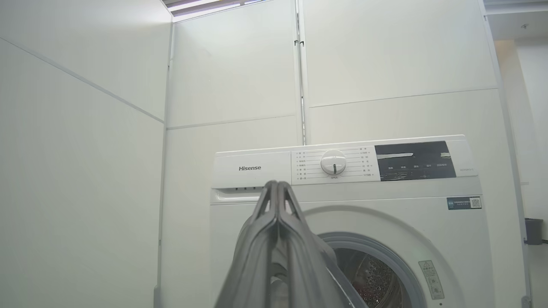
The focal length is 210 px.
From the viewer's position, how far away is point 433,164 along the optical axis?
35.8 centimetres

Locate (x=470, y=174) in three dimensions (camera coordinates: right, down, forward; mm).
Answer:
(339, 40, 344)

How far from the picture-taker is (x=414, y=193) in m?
0.359

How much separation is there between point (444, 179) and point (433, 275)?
166 millimetres

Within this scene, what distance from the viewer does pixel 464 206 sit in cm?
34.3

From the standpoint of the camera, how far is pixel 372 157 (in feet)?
1.262

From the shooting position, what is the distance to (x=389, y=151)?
377 mm

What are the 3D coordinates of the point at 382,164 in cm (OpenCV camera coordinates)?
(20.1, 2.5, 37.8)

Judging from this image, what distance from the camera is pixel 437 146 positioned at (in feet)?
1.186

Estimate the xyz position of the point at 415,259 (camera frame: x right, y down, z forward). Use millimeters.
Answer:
(249, 189, 356)

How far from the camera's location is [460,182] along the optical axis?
0.347 m

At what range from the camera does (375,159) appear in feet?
1.256

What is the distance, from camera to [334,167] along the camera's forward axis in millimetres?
398
